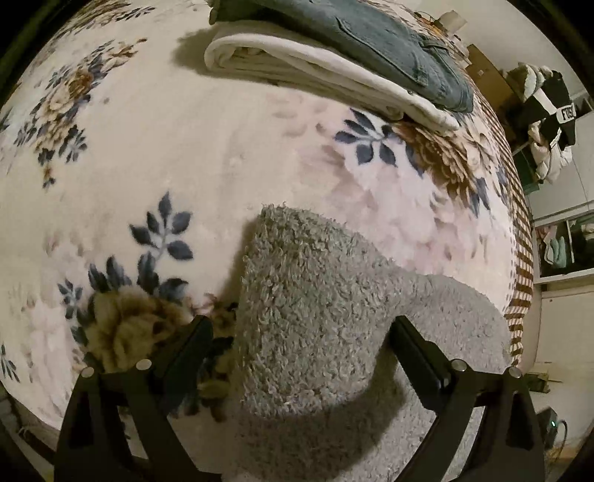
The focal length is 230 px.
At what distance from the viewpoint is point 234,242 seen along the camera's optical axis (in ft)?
0.501

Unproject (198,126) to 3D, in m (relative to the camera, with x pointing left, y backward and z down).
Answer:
(0.077, -0.148, -0.099)

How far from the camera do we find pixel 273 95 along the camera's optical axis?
0.168 metres

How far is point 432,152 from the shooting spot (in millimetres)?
214

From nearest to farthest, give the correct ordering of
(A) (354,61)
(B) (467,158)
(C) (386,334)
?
(C) (386,334) < (A) (354,61) < (B) (467,158)

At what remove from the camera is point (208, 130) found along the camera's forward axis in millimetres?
150

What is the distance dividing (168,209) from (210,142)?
5.9 cm

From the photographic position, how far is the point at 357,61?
15.3 cm

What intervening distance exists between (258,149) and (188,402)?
0.683 feet

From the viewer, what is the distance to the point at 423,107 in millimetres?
185

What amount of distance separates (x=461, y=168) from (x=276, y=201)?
0.251m

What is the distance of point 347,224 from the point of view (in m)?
0.173

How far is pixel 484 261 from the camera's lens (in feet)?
0.726

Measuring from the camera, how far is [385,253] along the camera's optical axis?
0.589 ft

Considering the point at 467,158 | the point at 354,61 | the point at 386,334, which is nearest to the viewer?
the point at 386,334

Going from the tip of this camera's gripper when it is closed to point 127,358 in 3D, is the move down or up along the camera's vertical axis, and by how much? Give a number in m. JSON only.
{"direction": "down", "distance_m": 0.050}

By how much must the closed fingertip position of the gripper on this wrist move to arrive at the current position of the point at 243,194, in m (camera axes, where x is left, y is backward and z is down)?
(0.037, -0.024, -0.076)

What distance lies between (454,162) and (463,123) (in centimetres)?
13.2

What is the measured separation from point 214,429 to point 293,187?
0.677 feet

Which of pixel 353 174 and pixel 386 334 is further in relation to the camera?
pixel 353 174

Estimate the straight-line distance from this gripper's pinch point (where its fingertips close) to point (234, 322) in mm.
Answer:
56

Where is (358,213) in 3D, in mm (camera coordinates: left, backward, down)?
(-49, -177, -32)

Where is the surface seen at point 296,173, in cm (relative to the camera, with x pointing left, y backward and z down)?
(0.0, -16.6, -6.0)

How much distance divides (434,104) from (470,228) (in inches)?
6.10

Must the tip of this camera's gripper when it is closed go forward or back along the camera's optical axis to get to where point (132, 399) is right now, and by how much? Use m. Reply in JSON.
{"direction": "back", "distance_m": 0.084}

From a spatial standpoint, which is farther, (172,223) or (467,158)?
(467,158)

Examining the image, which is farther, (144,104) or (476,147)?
(476,147)
